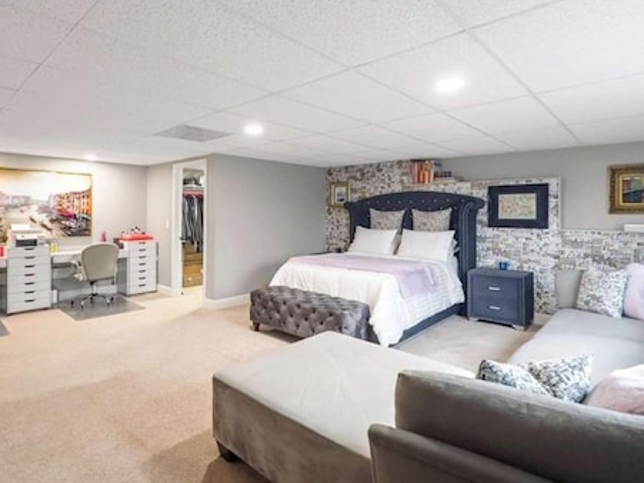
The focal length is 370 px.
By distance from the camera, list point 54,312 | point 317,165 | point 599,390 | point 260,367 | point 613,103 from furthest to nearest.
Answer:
point 317,165 → point 54,312 → point 613,103 → point 260,367 → point 599,390

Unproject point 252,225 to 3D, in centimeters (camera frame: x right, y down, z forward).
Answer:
(-111, -26, 559)

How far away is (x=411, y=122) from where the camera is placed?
338 centimetres

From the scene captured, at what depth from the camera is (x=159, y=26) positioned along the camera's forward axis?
1.51 meters

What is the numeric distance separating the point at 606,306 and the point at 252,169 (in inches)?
172

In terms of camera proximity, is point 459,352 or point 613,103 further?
point 459,352

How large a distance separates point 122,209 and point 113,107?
385 centimetres

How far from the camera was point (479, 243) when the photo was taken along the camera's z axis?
5440 millimetres

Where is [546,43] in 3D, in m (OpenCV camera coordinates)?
(1.04, -0.94, 1.87)

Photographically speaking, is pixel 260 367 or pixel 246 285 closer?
pixel 260 367

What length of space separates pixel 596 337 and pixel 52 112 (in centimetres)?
453

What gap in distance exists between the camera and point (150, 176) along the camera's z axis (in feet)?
20.4

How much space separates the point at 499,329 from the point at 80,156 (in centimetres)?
603

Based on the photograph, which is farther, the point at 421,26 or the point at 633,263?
the point at 633,263

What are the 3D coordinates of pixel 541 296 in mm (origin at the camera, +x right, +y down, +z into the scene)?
(2649, 658, 5009)

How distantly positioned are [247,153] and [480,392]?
4.46 metres

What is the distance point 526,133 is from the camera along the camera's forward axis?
12.9 feet

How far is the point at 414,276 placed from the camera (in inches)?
169

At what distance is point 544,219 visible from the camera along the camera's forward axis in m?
4.92

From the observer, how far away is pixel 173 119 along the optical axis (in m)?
3.06

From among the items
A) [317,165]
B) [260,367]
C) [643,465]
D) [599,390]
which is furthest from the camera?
[317,165]

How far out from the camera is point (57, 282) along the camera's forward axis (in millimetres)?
5177

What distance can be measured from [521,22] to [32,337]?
16.0 feet
